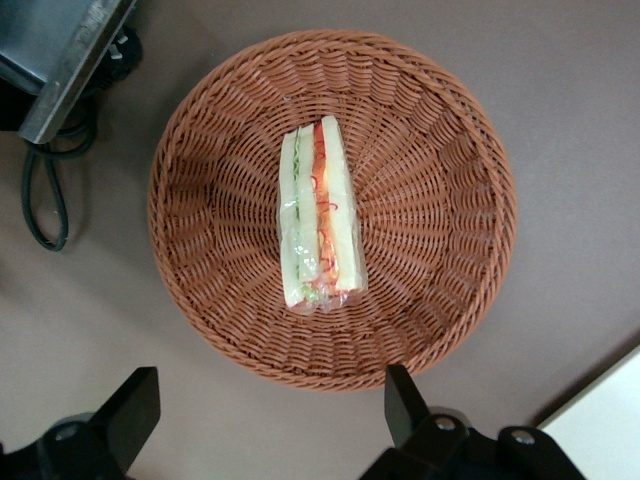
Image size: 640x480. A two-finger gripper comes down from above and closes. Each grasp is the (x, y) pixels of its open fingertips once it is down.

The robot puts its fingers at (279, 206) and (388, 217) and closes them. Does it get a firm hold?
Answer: No

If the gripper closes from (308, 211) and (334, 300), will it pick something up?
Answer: No

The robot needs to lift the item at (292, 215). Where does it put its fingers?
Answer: [[259, 253], [380, 223]]

